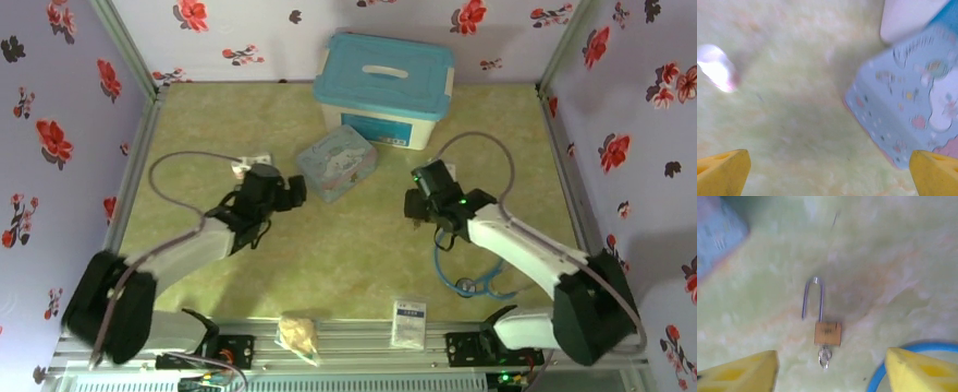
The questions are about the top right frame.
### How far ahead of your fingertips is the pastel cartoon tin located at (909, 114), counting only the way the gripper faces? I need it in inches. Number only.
2.3

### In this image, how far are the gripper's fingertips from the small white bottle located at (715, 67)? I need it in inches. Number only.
5.9

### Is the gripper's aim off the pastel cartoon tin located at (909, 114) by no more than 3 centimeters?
no

